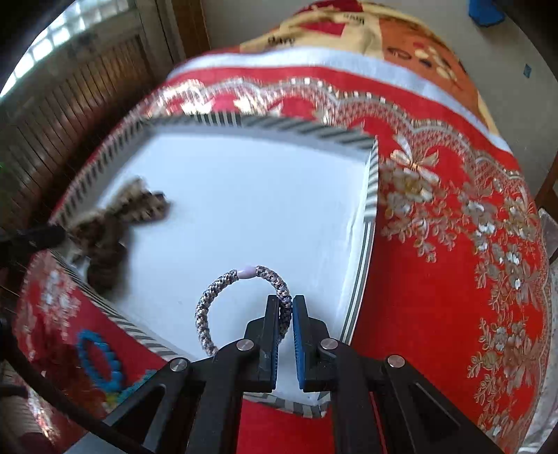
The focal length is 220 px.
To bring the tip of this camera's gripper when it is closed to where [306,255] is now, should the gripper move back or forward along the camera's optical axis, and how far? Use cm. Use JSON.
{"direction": "forward", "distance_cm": 3.0}

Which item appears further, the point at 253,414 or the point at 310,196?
the point at 310,196

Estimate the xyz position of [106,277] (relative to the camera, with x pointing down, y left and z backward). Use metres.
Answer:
(0.026, 0.149, -0.138)

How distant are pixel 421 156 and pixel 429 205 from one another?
0.255 feet

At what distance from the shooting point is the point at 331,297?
0.144 meters

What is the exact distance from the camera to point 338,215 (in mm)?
174

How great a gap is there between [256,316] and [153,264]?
10.0 centimetres

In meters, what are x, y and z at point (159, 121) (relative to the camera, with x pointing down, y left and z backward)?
(-0.178, 0.170, -0.229)

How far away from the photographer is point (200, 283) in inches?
6.02

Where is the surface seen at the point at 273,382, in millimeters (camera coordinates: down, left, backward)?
(46, 2, -63)

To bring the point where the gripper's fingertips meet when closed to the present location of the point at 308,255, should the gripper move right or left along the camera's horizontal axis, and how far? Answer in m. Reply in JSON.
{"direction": "right", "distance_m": 0.020}

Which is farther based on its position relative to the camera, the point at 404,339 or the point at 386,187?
the point at 386,187

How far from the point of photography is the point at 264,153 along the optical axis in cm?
21.0

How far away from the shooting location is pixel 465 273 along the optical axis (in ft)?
0.479

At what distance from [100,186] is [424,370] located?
402 mm

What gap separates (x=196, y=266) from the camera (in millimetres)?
159

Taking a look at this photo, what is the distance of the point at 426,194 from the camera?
18.6cm

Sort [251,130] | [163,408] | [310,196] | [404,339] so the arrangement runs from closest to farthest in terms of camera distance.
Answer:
[163,408], [404,339], [310,196], [251,130]

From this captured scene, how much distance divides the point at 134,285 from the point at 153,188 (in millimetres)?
110

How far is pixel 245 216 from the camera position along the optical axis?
0.177 metres

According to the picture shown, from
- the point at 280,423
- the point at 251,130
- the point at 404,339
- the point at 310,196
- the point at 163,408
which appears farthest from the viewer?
the point at 251,130

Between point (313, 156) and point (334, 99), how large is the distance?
108 mm

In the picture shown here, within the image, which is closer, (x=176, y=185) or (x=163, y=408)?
(x=163, y=408)

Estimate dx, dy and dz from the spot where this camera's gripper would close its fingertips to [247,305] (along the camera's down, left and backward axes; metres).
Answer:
(0.003, 0.024, -0.015)

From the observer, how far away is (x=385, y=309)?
140mm

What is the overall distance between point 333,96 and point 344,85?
0.099 feet

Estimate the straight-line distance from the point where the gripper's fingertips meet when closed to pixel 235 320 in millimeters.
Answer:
36
